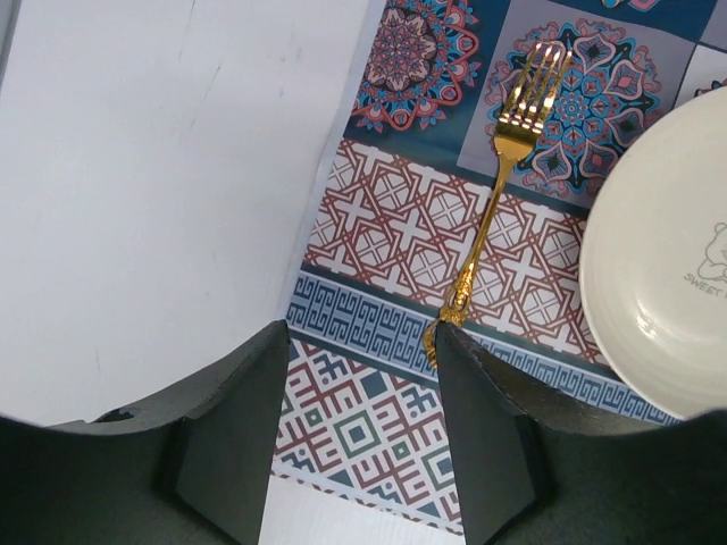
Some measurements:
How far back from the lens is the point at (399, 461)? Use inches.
Looks like 11.6 in.

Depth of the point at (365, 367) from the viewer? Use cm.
Estimated at 29.3 cm.

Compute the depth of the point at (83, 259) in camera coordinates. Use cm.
About 30.5 cm from the camera.

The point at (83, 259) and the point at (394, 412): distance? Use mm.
Best guess: 237 mm.

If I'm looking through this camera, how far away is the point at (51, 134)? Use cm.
30.4 cm or so.

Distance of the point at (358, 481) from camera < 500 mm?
Yep.

